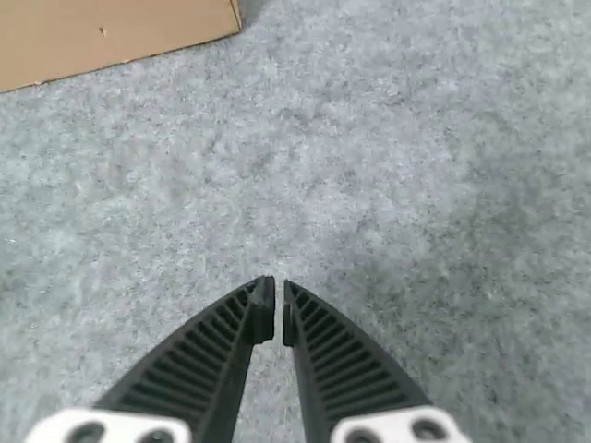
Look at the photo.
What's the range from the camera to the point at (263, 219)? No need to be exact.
19 centimetres
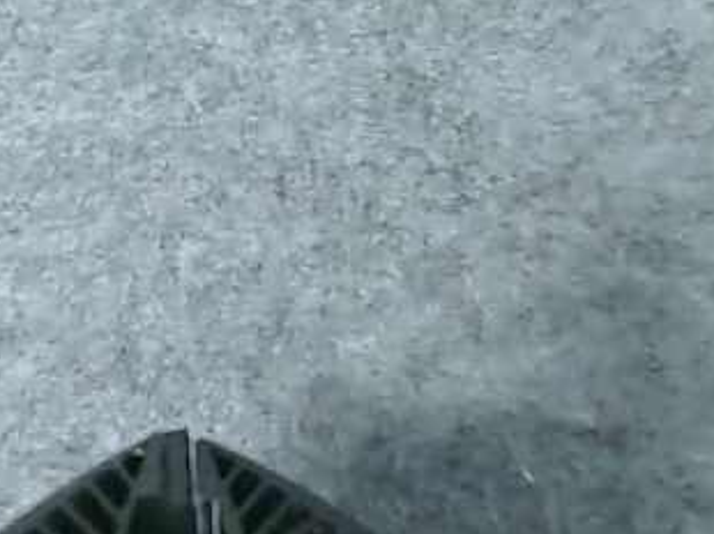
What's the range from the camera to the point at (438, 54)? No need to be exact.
23 centimetres
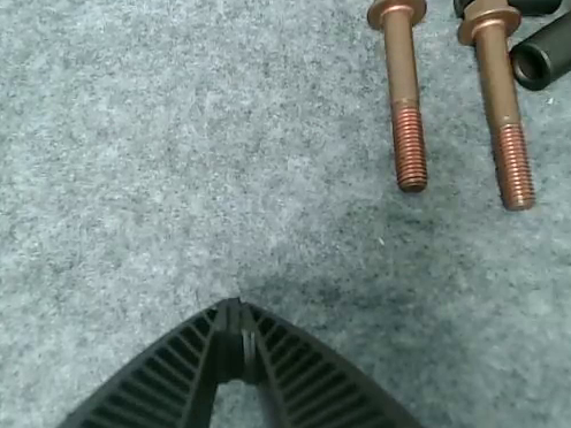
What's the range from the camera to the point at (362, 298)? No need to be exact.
16 centimetres
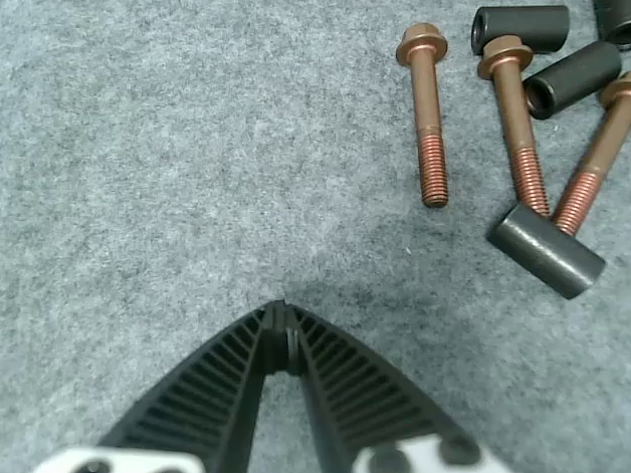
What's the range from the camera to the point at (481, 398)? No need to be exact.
15 centimetres
